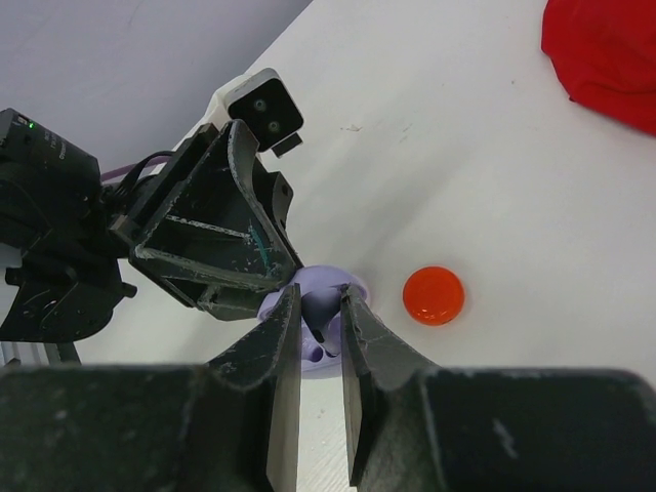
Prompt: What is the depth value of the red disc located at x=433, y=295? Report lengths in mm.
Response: Maybe 317 mm.

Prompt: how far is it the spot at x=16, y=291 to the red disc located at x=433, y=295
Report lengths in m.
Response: roughly 0.291 m

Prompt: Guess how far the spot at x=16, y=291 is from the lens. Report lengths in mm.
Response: I'd estimate 255 mm.

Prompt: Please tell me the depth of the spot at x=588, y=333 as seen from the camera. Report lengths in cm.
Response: Roughly 27.7 cm from the viewpoint.

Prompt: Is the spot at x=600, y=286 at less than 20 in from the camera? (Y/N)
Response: Y

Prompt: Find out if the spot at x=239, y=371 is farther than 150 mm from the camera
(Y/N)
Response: N

